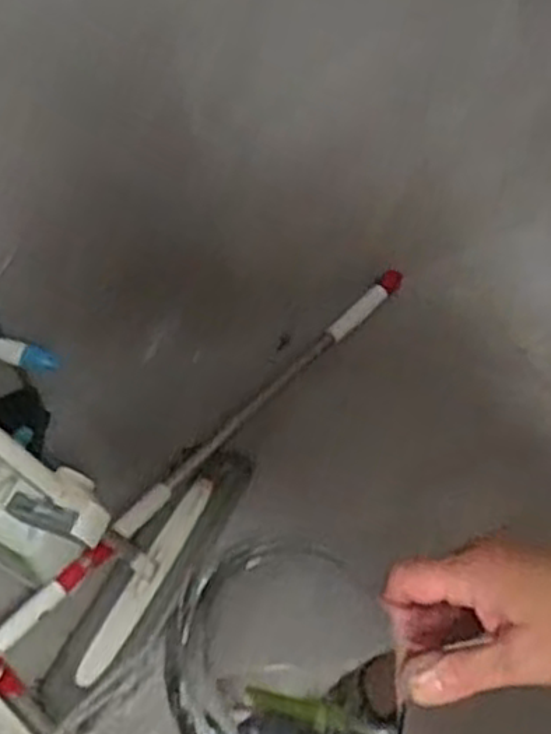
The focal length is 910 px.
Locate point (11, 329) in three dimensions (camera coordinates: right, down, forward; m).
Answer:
(-0.482, -0.074, 1.692)

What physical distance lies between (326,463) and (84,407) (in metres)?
0.465

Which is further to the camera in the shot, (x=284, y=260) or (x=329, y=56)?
(x=284, y=260)

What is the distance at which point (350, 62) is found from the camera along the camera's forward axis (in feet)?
5.230

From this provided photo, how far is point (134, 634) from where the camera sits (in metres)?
1.451

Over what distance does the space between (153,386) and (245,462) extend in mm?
258

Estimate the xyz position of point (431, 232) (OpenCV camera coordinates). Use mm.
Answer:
(332, -287, 1896)

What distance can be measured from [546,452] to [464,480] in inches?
6.31

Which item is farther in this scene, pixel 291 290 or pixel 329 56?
pixel 291 290

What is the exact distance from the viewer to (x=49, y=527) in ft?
4.177

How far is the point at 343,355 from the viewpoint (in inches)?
69.02

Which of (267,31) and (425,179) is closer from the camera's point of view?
(267,31)

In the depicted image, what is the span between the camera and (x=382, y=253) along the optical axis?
77.04 inches

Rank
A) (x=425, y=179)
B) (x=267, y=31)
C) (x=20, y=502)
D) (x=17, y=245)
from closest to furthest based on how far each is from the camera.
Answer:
(x=20, y=502)
(x=267, y=31)
(x=17, y=245)
(x=425, y=179)

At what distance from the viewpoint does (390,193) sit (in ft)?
6.018

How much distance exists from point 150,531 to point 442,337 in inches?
26.81

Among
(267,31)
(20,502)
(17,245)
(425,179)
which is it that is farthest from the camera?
(425,179)

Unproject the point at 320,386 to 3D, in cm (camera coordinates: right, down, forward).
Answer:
(8.9, 3.4, 176.7)

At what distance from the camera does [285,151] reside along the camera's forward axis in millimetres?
1729

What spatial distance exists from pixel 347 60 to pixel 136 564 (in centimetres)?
92.5

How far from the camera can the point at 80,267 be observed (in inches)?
66.17

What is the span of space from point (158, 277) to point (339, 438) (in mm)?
464

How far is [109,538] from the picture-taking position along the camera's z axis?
139.0 cm
